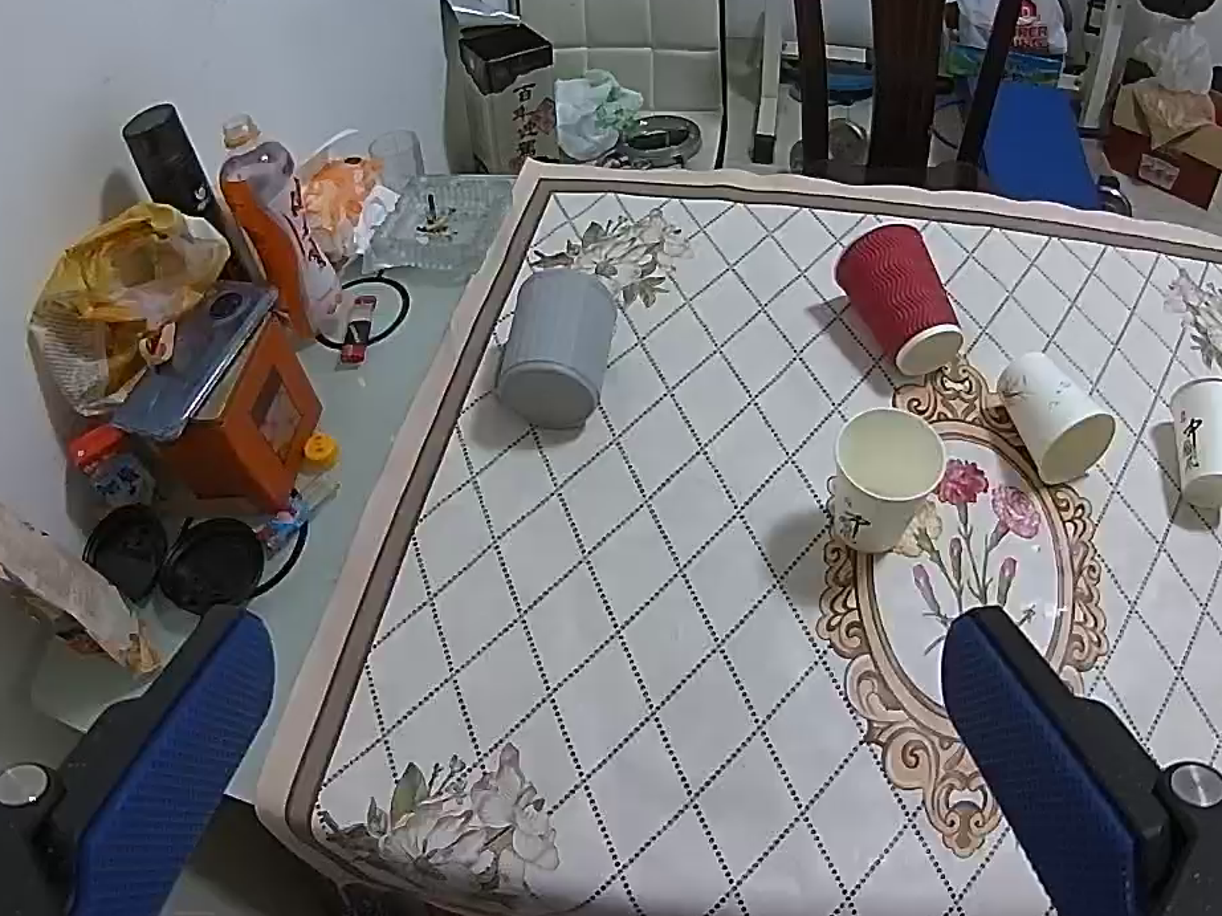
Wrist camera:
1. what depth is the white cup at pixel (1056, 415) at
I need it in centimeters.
52.9 centimeters.
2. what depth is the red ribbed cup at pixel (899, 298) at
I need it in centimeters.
62.3 centimeters.
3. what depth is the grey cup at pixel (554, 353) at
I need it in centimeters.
59.9 centimeters.
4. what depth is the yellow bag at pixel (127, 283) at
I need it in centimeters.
57.5 centimeters.
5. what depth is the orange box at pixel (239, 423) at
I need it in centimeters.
55.5 centimeters.
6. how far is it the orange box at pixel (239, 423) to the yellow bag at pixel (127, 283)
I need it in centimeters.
16.1 centimeters.
